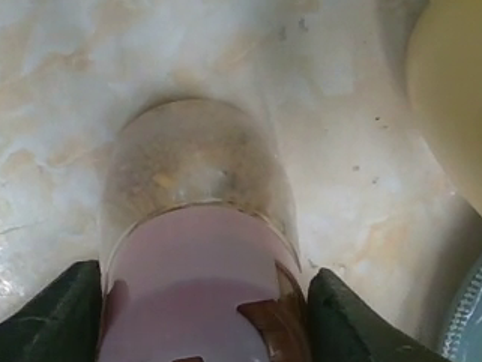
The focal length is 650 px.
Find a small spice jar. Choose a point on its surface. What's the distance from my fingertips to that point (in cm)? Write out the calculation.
Where the fingertips would meet: at (201, 286), depth: about 14.9 cm
Small spice jar: at (206, 347), depth: about 12.4 cm
Ahead = object depth - fingertip depth = 12.4 - 14.9 = -2.5 cm
Right of the fingertips: about 0.1 cm
Down from the fingertips: about 0.9 cm
Distance = sqrt(ahead^2 + right^2 + down^2) = sqrt((-2.5)^2 + 0.1^2 + 0.9^2) = 2.7 cm
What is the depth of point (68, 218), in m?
0.234
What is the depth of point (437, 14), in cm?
18.4
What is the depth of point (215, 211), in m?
0.136
